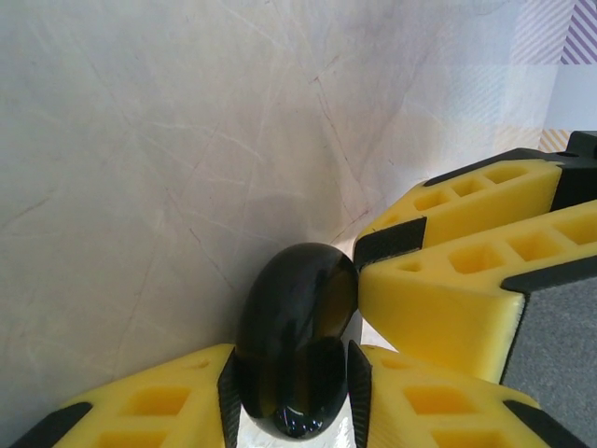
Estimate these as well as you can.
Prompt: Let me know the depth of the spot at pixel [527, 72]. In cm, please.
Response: 31.7 centimeters

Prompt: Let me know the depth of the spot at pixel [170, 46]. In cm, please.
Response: 6.4 centimeters

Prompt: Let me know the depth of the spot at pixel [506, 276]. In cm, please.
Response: 7.5 centimeters

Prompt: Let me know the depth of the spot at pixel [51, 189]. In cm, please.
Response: 5.5 centimeters

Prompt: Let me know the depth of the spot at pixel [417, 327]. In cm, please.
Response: 8.8 centimeters

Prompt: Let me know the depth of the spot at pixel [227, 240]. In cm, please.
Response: 8.6 centimeters

